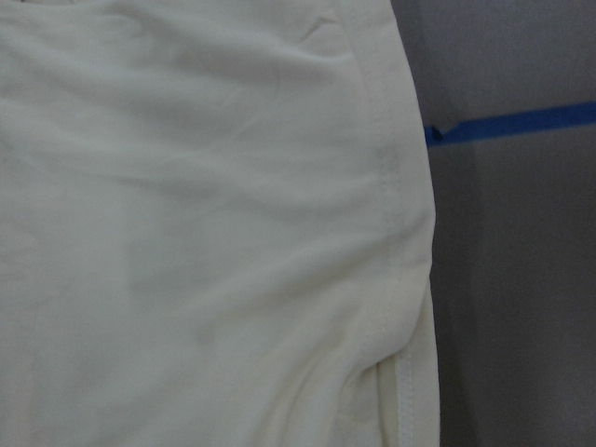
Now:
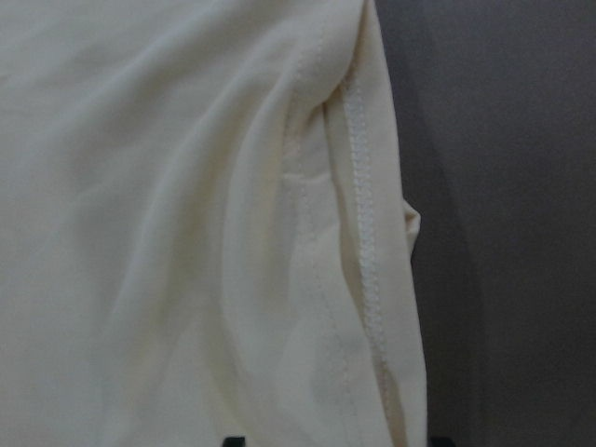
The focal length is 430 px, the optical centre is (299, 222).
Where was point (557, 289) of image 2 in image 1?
out of view
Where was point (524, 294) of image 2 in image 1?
out of view
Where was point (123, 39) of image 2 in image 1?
[208, 266]
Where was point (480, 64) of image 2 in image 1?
[513, 352]
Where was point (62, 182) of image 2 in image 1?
[144, 379]
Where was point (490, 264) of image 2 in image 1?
out of view
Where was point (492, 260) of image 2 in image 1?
out of view
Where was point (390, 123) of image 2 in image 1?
[432, 392]
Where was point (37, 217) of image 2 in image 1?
[119, 405]
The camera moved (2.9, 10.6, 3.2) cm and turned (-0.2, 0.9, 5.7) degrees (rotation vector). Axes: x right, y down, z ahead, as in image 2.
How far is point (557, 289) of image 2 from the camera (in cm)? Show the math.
Match in image 1: out of view, so can't triangulate
Depth by eye ≈ 15.2 cm
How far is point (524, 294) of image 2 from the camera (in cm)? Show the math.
Match in image 1: out of view, so can't triangulate
Depth by eye ≈ 15.4 cm
